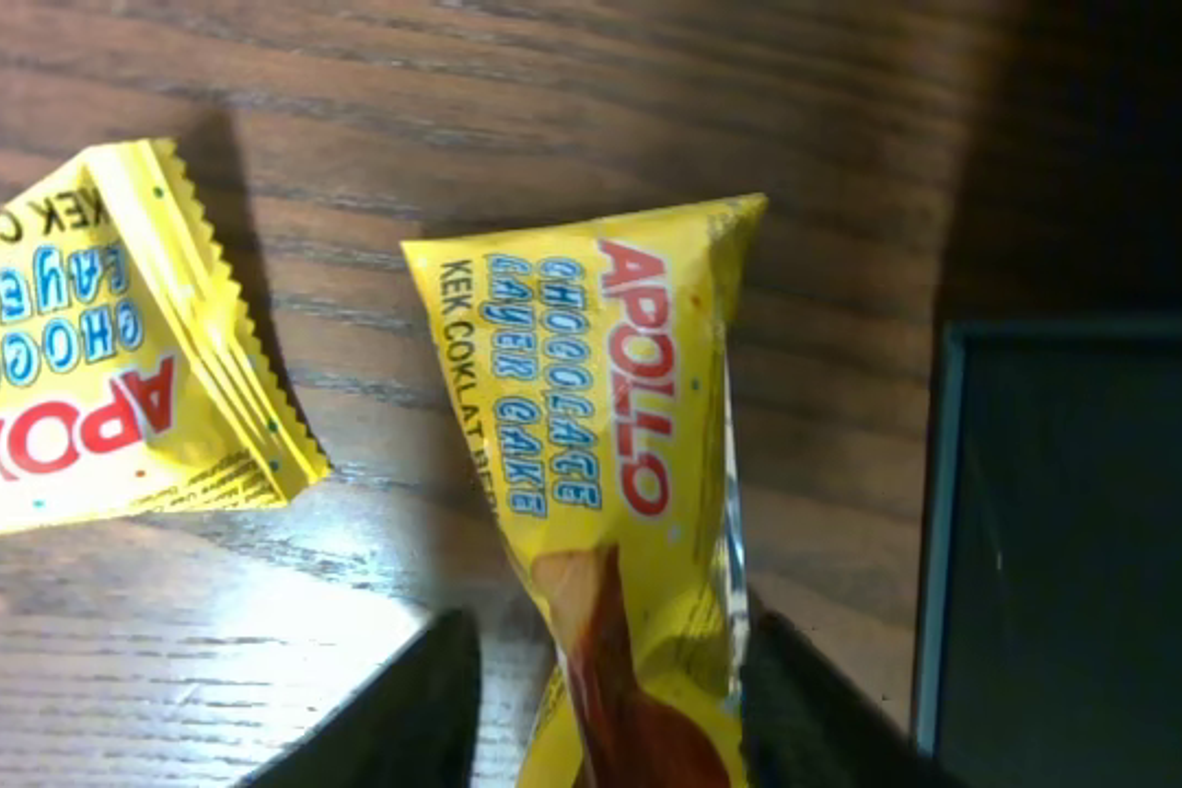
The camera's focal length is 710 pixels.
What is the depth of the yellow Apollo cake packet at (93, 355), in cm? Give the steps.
True size ≈ 4.5 cm
Edge pixels: (68, 163), (115, 512)
Apparent size = √((115 − 68)² + (512 − 163)²) = 352 px
Distance = focal length × true size ÷ apparent size = 710 × 4.5 ÷ 352 = 9.1 cm
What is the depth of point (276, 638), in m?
0.119
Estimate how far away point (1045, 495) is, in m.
0.102
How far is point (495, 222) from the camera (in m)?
0.116
